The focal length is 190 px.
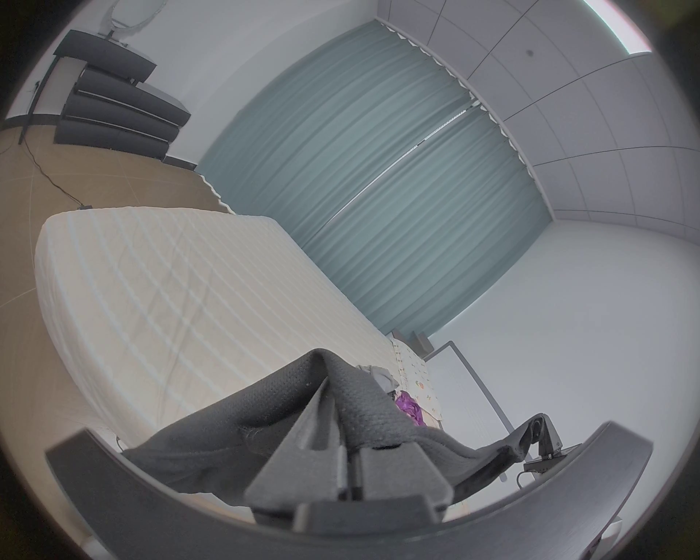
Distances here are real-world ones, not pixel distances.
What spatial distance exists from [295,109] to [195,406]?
2.295 m

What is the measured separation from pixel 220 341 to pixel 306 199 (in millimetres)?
1584

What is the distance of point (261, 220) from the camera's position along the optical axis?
124.8 centimetres

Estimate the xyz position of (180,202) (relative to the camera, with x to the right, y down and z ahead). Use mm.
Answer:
(-1391, -636, 1167)

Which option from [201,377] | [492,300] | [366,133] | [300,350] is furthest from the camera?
[492,300]

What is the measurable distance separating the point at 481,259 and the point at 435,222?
2.260 feet

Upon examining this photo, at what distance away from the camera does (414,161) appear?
1562mm

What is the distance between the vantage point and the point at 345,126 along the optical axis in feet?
4.898

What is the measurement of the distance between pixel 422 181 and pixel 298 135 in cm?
127.5

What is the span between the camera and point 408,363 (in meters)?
1.381

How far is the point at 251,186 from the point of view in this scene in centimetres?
168.7

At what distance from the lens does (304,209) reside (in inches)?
68.36

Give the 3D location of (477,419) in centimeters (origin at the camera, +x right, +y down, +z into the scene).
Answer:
(87.3, 94.5, 94.1)

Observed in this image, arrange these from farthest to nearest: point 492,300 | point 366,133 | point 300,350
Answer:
point 492,300
point 366,133
point 300,350

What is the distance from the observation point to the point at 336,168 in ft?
5.309

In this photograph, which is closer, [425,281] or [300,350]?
[300,350]

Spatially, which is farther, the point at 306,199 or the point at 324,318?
the point at 306,199

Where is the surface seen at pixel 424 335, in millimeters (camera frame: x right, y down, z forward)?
(872, 645, 2054)

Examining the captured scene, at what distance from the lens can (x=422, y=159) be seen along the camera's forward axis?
1552 millimetres

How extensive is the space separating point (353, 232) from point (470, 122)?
1.750 metres

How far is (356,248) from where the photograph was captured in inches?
71.84

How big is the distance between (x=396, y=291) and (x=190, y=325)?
1.781 metres

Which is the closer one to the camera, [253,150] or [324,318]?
[324,318]
